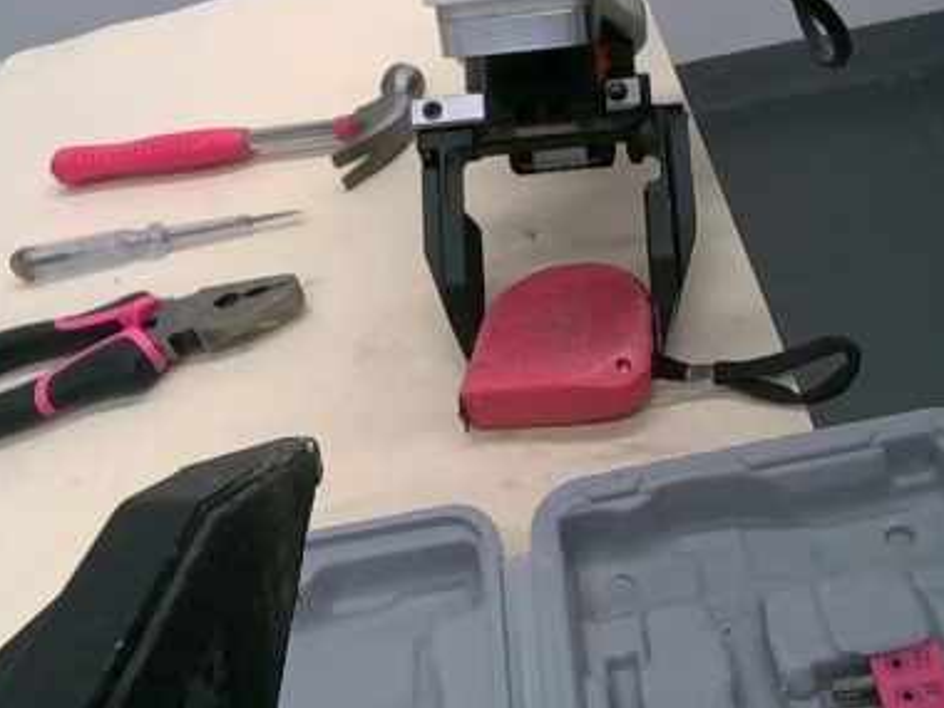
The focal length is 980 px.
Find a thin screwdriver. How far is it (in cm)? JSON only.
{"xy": [105, 249], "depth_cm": 41.4}
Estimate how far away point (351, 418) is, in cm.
31.9
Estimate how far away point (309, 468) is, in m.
0.099
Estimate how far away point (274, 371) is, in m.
0.343
